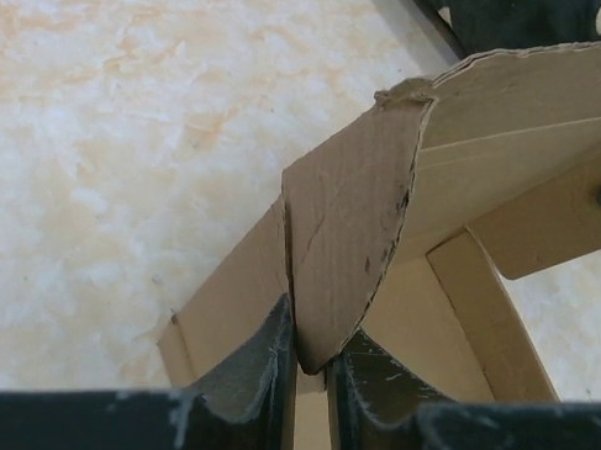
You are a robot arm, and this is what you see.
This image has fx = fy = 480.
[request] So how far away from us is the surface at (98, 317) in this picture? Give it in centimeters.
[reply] Estimated at 32 cm.
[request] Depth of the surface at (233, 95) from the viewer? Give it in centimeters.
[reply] About 44 cm from the camera.
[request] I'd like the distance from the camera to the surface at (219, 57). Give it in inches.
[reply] It's about 18 in away.
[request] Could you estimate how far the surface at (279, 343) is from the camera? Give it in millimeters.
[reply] Approximately 104 mm.
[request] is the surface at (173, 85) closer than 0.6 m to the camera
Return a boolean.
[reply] true
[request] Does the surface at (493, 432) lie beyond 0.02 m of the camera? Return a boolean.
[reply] true
